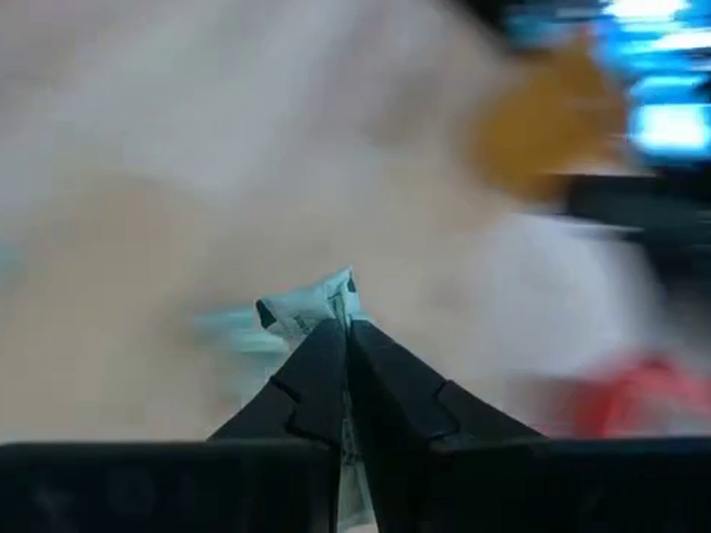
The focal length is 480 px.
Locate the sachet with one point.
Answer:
(320, 296)

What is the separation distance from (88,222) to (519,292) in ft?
0.908

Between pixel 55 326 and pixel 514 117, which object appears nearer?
pixel 55 326

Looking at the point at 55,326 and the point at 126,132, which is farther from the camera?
the point at 126,132

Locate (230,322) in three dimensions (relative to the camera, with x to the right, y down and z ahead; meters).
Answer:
(-0.054, 0.024, 0.204)

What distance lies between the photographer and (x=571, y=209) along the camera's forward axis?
0.770ft

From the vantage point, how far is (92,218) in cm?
19.5

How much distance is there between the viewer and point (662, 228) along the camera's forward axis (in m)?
0.221

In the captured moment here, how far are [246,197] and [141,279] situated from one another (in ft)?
0.242

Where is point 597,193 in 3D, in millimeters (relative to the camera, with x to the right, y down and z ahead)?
(104, -32, 220)

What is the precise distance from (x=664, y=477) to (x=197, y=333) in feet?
0.613

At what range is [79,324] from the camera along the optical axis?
0.572ft

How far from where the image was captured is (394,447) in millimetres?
69

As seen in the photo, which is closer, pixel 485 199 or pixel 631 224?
pixel 631 224

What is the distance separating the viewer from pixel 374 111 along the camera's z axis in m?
0.346

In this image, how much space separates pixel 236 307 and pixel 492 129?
0.277 m

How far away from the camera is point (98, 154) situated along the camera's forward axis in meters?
0.208

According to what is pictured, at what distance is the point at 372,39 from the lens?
39.1 cm
